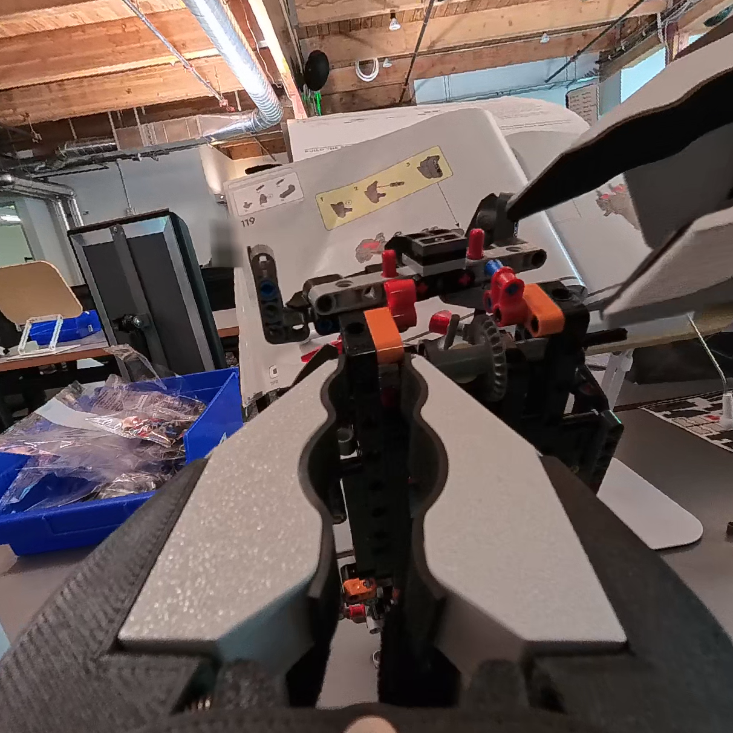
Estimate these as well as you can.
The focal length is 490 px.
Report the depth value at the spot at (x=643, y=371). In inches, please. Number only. 27.6
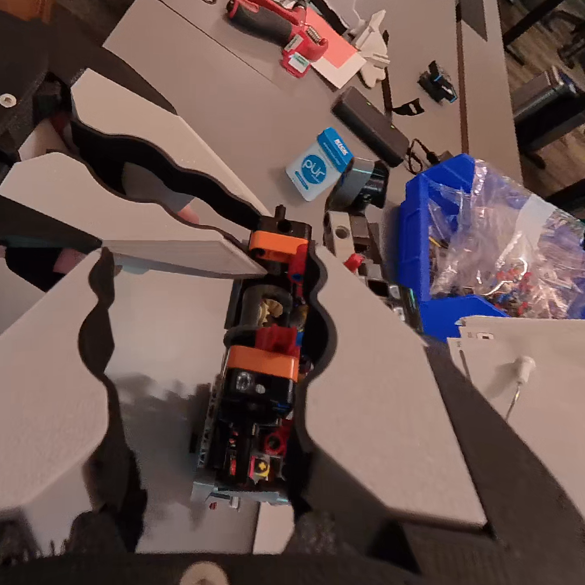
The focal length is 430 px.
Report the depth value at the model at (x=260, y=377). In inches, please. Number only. 5.6
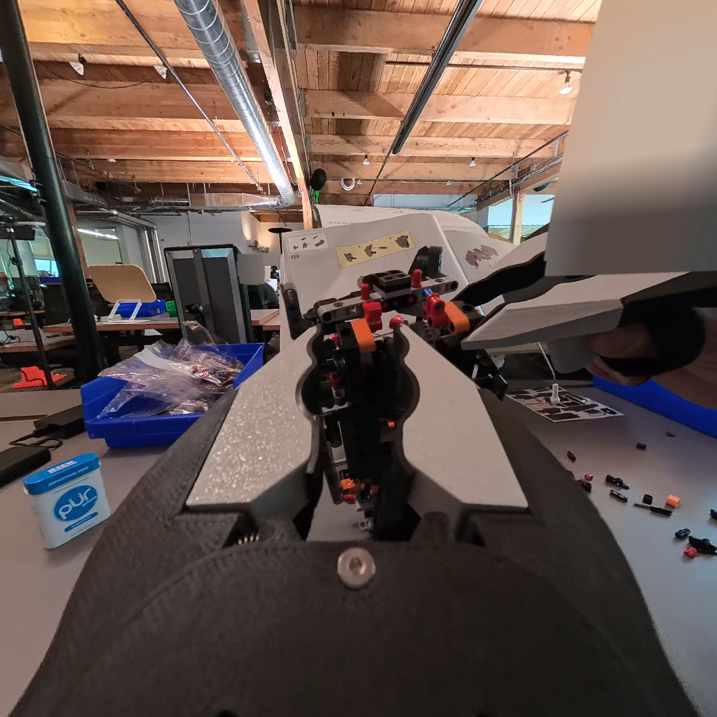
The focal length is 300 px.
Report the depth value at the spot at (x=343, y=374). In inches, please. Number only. 5.8
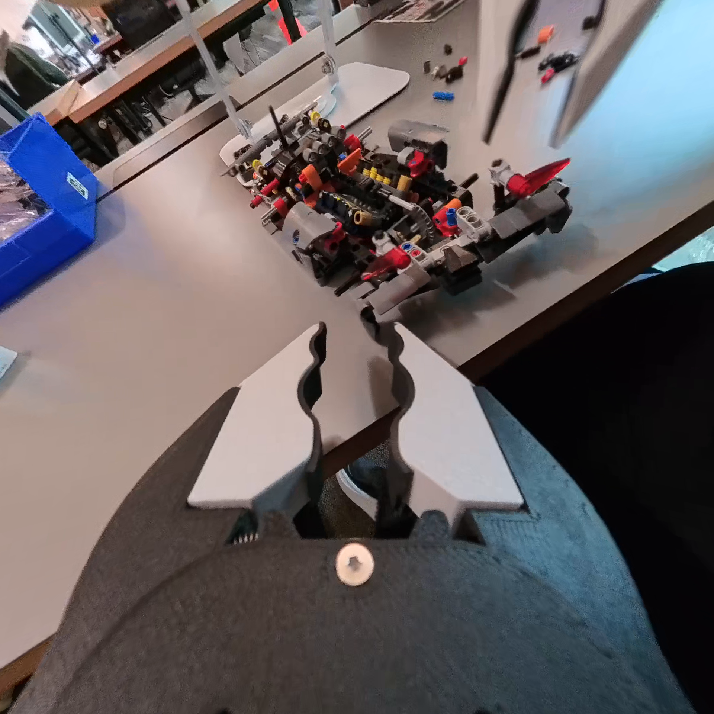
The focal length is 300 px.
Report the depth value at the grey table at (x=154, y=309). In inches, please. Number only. 10.8
